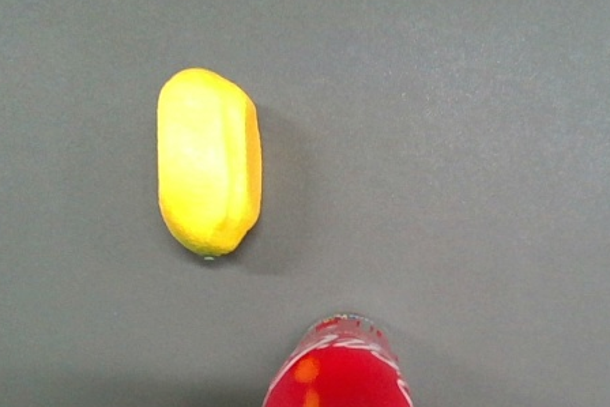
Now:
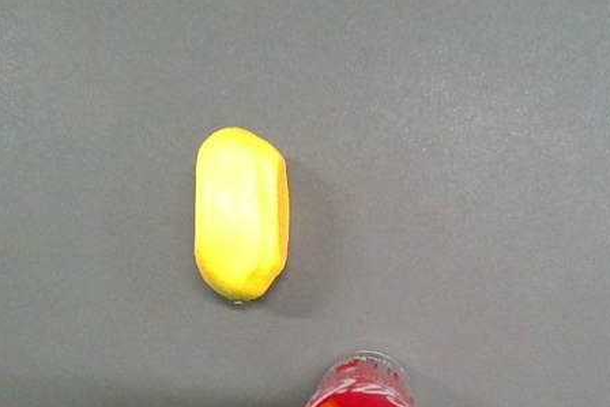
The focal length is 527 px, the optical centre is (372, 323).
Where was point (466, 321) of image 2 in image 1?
[450, 277]
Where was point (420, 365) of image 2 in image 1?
[402, 324]
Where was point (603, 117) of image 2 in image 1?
[593, 58]
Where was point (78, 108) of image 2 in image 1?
[31, 52]
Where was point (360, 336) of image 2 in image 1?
[339, 294]
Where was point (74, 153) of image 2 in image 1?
[29, 101]
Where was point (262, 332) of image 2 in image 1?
[236, 292]
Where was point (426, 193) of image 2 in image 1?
[407, 142]
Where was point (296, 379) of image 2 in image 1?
[273, 340]
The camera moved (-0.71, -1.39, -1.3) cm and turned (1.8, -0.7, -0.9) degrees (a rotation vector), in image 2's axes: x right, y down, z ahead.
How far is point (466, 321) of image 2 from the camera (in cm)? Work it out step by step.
Same point in image 1: (450, 277)
Lens distortion: small
Corrected for the turn = (450, 277) rotated by (-1.8, 0.7, 0.9) degrees = (457, 295)
Parallax in y = 295 - 321 = -26 px
Pixels from centre = 295 - 323 = -28 px
Depth = (focal length · move down - pixels from centre · move ahead) / parallax = (527 · (-1.39) - (-28) · (-1.3)) / (-26) = (-732.53 - 36.4) / (-26) = -768.93 / (-26) = 29.6 cm
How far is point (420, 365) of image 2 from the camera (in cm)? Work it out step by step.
Same point in image 1: (402, 324)
Lens distortion: small
Corrected for the turn = (402, 324) rotated by (-1.8, 0.7, 0.9) degrees = (408, 341)
Parallax in y = 341 - 365 = -24 px
Pixels from centre = 341 - 323 = 18 px
Depth = (focal length · move down - pixels from centre · move ahead) / parallax = (527 · (-1.39) - 18 · (-1.3)) / (-24) = (-732.53 - (-23.4)) / (-24) = -709.13 / (-24) = 29.5 cm
